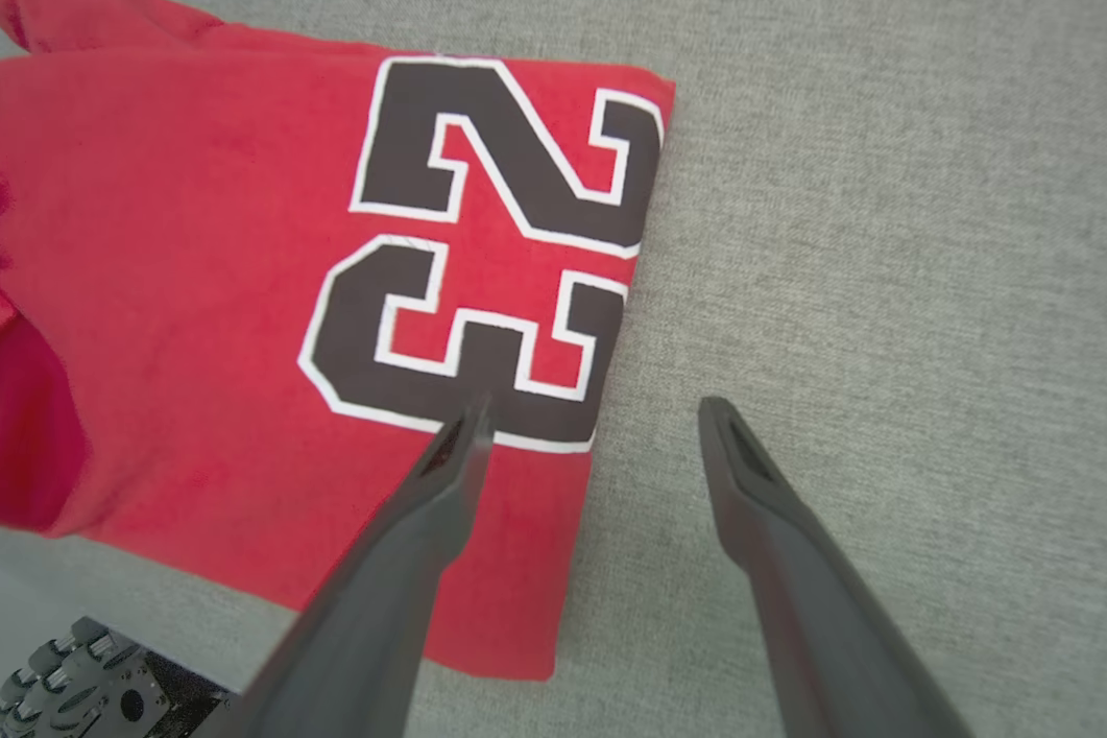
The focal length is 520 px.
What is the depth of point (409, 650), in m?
0.068
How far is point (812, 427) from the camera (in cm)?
13.3
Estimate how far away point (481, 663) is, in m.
0.132
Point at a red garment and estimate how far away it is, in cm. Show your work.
Position in the image: (151, 256)
Edges: (195, 572), (307, 39)
Size in pixels = sqrt((307 - 195)**2 + (572 - 39)**2) = 545 px
Actual size ~ 15.5 cm
Depth = focal length * actual size / size in pixels = 520 * 15.5 / 545 = 14.8 cm
